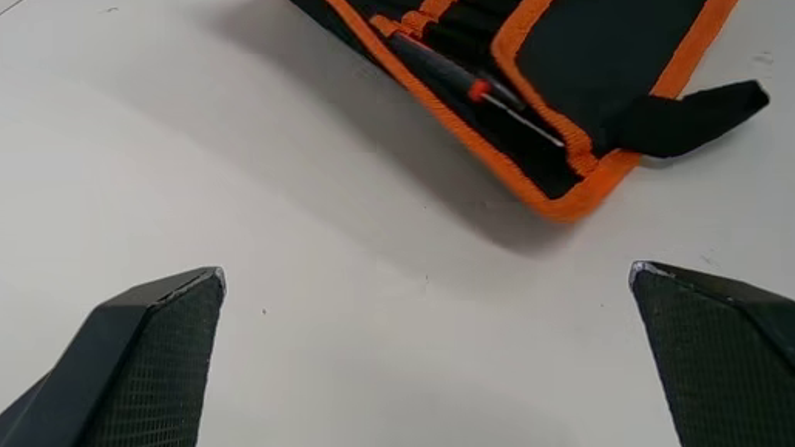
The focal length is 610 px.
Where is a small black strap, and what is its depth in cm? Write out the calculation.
Location: (656, 127)
Edge pixels: (686, 98), (694, 149)
Apparent span = √((694 − 686)² + (149 − 98)²) = 52 px
Physical span ≈ 1.8 cm
Depth = focal length × physical span ÷ apparent span = 610 × 1.8 ÷ 52 = 21.1 cm
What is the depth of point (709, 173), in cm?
20.8
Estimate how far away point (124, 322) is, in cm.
7.2
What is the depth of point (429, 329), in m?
0.18
